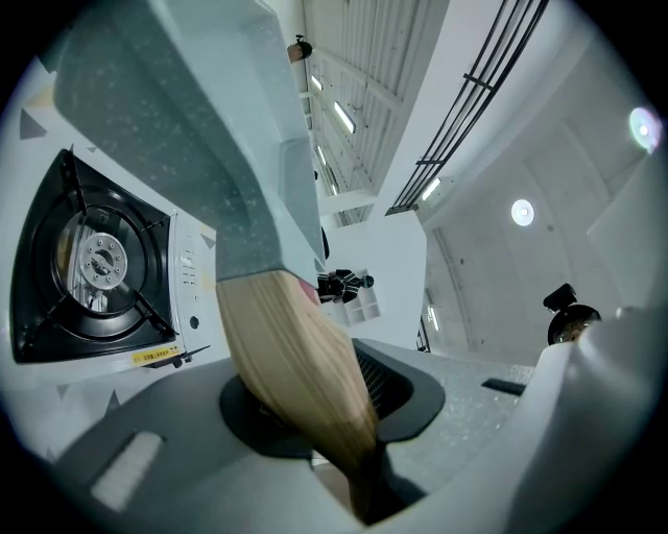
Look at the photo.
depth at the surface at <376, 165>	2744 mm
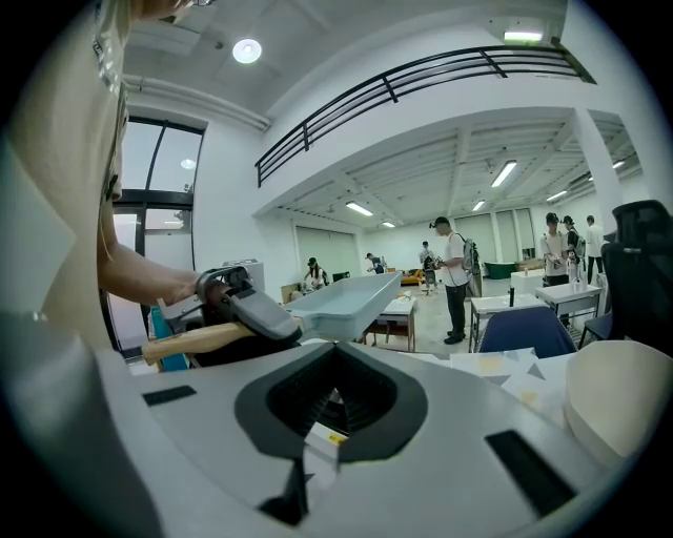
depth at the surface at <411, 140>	1442 mm
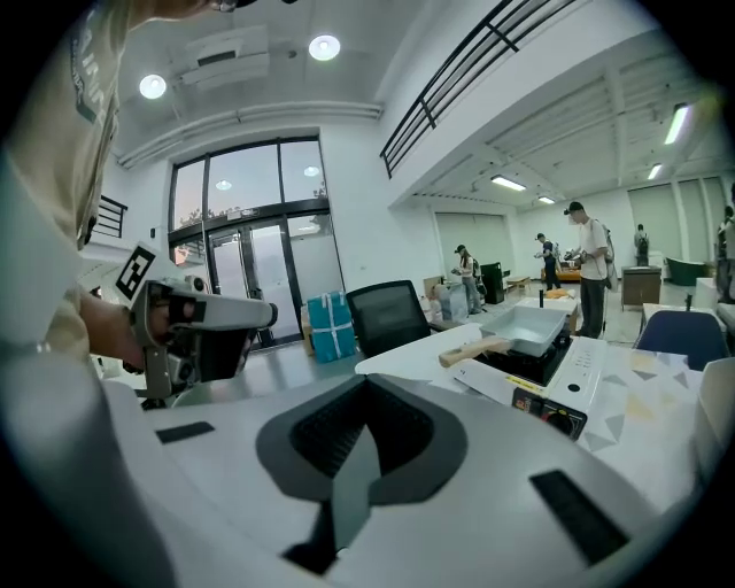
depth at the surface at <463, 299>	3401 mm
